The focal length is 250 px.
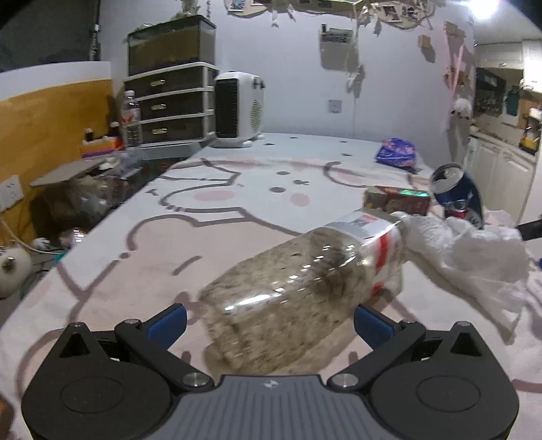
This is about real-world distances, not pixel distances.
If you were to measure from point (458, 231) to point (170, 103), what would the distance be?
2.911 ft

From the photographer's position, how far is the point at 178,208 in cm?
34.9

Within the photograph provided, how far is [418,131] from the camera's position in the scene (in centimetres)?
91.9

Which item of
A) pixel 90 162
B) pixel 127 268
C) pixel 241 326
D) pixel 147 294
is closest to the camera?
pixel 241 326

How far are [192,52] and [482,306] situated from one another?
97.5cm

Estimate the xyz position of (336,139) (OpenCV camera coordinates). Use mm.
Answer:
(247, -311, 914)

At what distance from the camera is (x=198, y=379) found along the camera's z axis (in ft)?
0.18

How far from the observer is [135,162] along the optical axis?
0.74 metres

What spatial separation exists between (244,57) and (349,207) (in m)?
0.86

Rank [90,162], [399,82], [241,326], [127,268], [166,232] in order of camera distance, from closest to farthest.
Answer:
1. [241,326]
2. [127,268]
3. [166,232]
4. [90,162]
5. [399,82]

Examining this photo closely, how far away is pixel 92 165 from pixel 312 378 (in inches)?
32.09

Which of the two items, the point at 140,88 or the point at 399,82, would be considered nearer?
the point at 140,88

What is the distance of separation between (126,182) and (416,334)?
778mm

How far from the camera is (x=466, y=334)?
68 mm

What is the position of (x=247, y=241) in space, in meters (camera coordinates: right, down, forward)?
(-0.025, 0.024, 0.274)

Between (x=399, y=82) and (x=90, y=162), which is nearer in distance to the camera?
(x=90, y=162)

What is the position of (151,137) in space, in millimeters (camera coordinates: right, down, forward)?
(-432, -311, 823)

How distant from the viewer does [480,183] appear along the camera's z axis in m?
1.89

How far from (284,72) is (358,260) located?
96.3 cm

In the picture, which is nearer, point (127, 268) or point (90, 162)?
point (127, 268)

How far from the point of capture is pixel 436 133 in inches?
35.62

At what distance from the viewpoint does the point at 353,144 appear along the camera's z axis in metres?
0.85

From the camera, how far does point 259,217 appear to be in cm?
32.6
